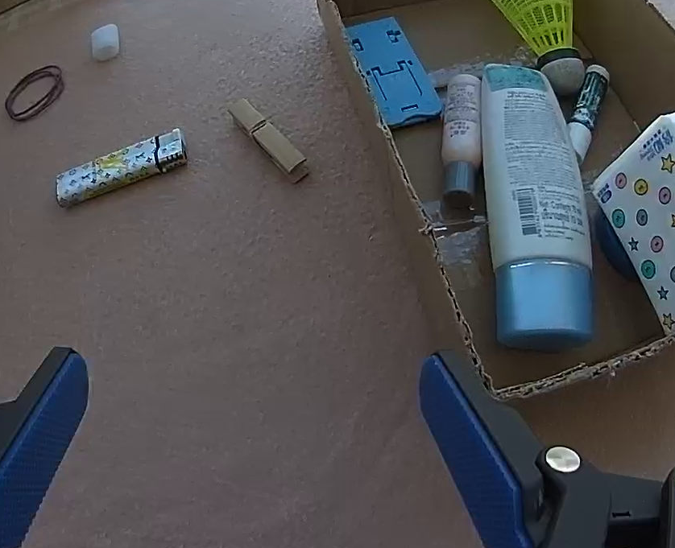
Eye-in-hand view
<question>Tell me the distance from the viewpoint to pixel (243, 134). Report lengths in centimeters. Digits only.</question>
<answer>26.8</answer>
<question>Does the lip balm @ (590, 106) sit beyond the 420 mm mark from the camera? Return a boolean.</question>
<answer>false</answer>
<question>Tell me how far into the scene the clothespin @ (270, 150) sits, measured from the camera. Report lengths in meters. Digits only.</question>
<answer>0.248</answer>
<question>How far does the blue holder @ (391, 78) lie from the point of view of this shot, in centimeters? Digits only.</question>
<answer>25.6</answer>
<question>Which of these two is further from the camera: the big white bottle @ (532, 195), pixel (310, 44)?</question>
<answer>pixel (310, 44)</answer>
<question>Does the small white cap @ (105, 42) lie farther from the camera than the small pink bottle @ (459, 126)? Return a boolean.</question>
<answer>true</answer>
